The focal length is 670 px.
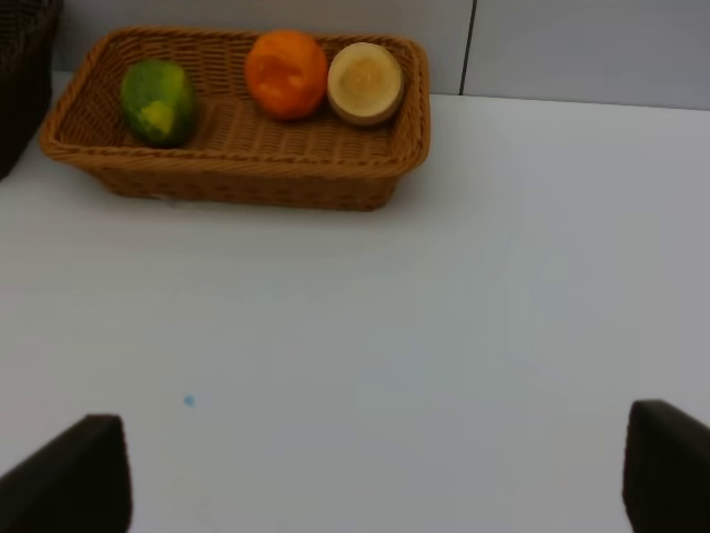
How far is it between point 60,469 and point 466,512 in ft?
1.042

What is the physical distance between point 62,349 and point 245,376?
0.126 m

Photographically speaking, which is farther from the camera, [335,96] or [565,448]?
[335,96]

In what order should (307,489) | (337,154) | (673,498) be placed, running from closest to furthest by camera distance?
1. (673,498)
2. (307,489)
3. (337,154)

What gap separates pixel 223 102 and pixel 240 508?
0.394m

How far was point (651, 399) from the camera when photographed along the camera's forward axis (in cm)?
42.5

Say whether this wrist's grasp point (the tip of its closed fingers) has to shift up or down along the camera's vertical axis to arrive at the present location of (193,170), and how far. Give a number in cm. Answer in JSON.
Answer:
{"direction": "up", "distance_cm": 10.4}

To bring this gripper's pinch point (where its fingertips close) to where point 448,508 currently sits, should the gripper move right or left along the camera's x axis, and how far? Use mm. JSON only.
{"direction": "right", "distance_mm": 48}

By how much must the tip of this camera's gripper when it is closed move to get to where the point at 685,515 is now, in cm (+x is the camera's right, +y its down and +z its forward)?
(4.4, 0.5, -2.0)

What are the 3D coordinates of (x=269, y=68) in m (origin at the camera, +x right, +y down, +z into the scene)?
(-0.073, -0.173, 0.570)

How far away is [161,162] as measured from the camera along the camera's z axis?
1.595 feet

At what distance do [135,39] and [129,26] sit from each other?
0.124 feet

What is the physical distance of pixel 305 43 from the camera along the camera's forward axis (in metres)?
0.568

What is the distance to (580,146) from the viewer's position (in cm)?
59.6

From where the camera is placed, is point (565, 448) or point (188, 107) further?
point (188, 107)

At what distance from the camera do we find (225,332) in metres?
0.460

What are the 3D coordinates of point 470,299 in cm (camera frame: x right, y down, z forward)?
(8.3, 1.9, 47.9)

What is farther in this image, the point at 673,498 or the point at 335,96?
the point at 335,96

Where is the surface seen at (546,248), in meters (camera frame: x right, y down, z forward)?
(0.146, -0.018, 0.512)

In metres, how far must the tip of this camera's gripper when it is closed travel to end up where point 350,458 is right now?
0.290

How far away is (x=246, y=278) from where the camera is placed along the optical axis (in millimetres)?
494

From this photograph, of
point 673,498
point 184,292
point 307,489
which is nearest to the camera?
point 673,498

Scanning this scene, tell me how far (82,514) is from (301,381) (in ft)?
1.095

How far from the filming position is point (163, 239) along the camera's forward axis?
20.46 inches

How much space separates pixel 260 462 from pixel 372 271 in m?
0.167

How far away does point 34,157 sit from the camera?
1.923 feet

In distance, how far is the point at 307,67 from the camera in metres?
0.568
